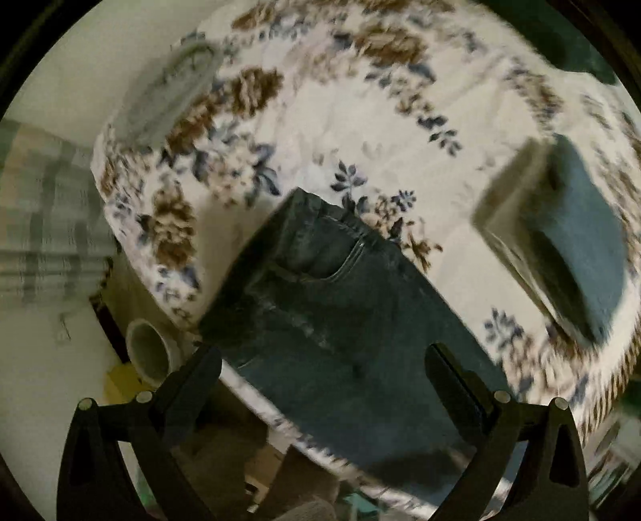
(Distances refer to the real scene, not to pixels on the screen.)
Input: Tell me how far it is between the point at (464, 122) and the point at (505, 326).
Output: approximately 13.1 inches
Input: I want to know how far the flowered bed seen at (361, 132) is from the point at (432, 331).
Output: approximately 11.9 inches
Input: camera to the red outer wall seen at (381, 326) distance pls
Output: not in view
